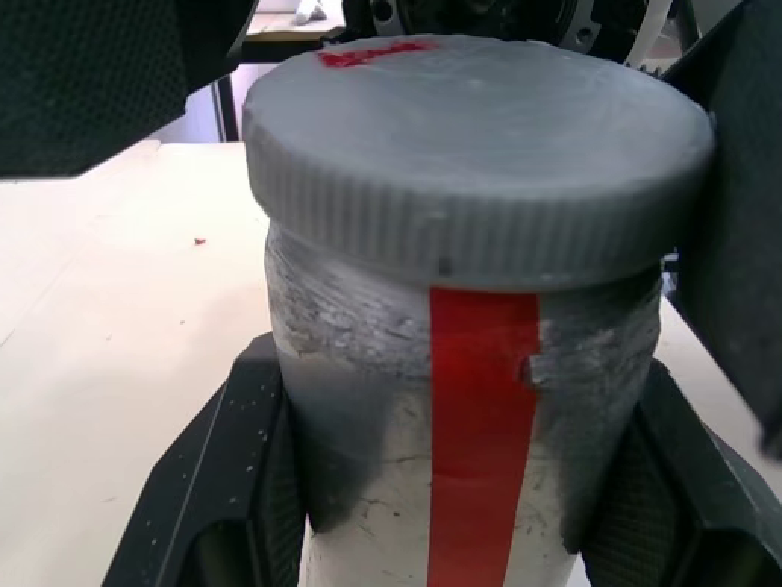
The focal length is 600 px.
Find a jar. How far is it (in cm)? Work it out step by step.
Position in the image: (362, 546)
Edges: (276, 350), (653, 350)
Apparent span = 653 − 276 = 377 px
Real span ≈ 4.1 cm
Depth = focal length × real span ÷ apparent span = 600 × 4.1 ÷ 377 = 6.5 cm
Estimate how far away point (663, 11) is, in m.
0.106
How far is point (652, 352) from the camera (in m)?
0.065
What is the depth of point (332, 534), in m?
0.076
